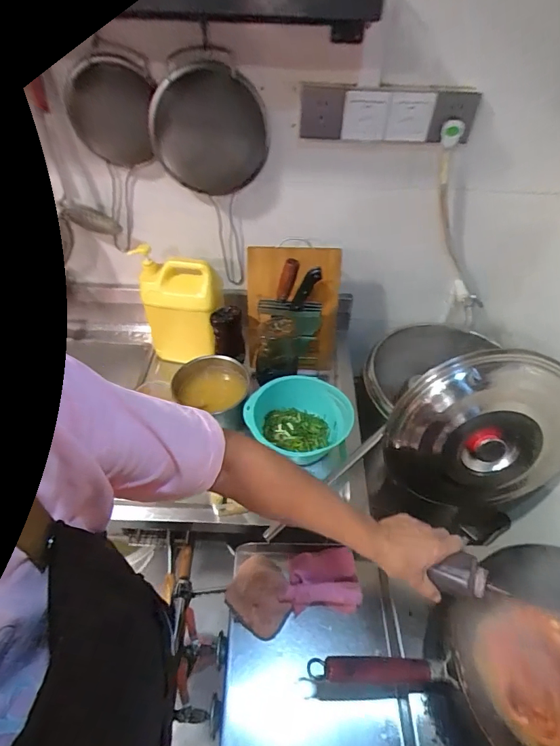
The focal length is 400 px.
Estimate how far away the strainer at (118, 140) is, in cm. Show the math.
Endpoints: (121, 45), (117, 248)
Physical span: about 46.1 cm
Span in pixels = sqrt((121 - 117)^2 + (248 - 45)^2) = 203 px
Depth = focal length * physical span / span in pixels = 400 * 46.1 / 203 = 90.8 cm
